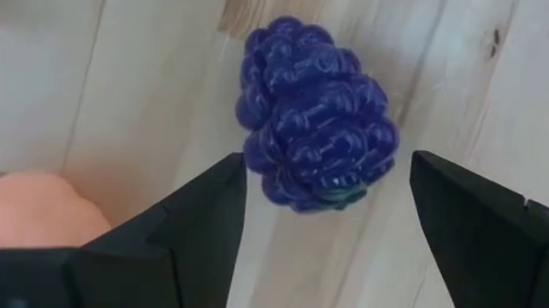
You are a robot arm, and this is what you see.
Input: Is 1 inch more than the distance from the fingertips to the purple grapes? Write 1 for yes and 0 for no.
Output: 1
